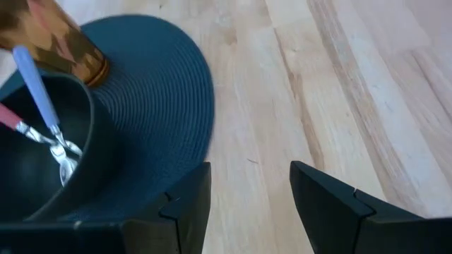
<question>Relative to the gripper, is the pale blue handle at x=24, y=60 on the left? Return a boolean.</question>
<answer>True</answer>
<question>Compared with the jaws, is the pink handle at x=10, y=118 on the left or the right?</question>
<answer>left</answer>
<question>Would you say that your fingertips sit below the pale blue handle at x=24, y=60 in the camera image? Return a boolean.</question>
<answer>True</answer>
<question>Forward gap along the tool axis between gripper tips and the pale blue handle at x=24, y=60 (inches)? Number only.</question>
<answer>5.1</answer>
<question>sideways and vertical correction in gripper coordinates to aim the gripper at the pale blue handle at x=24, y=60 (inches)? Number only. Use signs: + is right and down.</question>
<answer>(-8.1, -1.7)</answer>
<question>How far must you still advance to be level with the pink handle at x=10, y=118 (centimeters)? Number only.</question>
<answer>11.6</answer>
